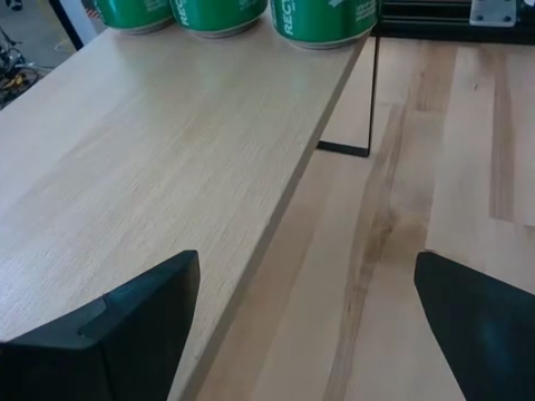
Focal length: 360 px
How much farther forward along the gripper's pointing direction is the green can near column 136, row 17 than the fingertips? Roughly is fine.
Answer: 7 inches
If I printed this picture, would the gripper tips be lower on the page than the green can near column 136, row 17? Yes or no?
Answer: yes
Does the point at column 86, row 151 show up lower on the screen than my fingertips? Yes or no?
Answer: no
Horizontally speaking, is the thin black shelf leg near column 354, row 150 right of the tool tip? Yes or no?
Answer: yes
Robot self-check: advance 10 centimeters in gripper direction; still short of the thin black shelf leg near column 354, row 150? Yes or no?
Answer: yes
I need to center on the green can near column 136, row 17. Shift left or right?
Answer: left
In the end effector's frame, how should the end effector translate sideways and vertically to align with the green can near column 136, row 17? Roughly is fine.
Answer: 4 inches left / 4 inches up
